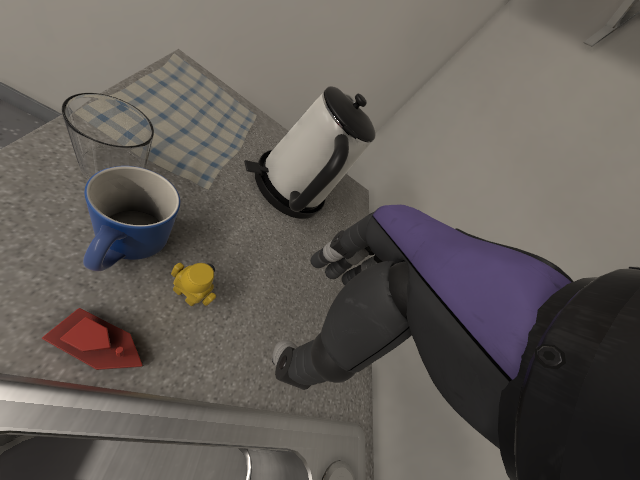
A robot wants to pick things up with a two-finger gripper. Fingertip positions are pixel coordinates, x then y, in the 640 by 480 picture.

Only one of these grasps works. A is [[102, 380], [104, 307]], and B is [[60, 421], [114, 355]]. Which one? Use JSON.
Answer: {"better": "A", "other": "finger_hits_object"}

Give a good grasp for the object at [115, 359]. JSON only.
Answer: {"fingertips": [[74, 375], [128, 320]]}

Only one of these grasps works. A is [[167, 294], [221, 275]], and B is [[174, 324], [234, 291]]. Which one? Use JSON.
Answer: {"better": "A", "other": "slips"}

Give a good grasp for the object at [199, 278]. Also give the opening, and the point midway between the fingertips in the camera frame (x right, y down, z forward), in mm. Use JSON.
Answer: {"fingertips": [[169, 290], [219, 276]], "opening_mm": 57, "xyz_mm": [-152, 52, 279]}

